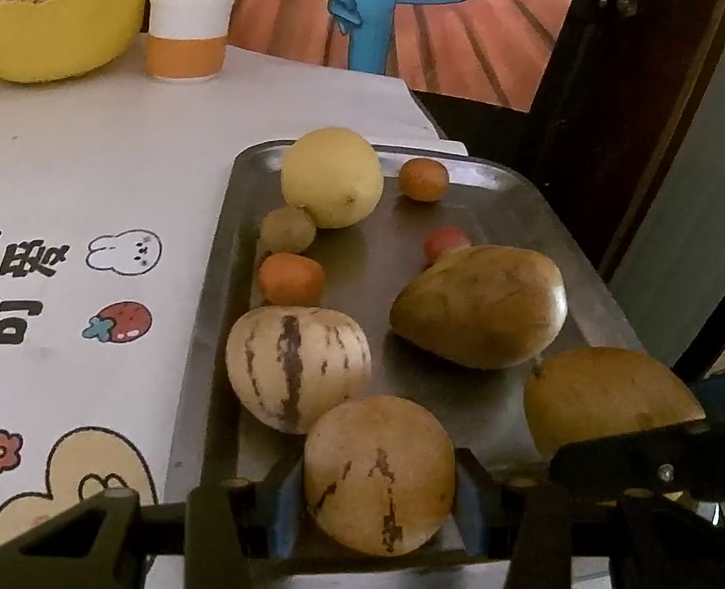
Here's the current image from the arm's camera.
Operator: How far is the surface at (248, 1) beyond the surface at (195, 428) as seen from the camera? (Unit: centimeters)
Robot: 55.8cm
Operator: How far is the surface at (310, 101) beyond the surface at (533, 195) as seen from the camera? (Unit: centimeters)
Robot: 12.3cm
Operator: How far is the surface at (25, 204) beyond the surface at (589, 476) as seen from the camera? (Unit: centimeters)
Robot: 13.2cm
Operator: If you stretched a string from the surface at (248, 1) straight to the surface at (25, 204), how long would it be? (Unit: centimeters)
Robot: 60.9cm
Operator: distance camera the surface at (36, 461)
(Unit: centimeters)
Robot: 15.2cm
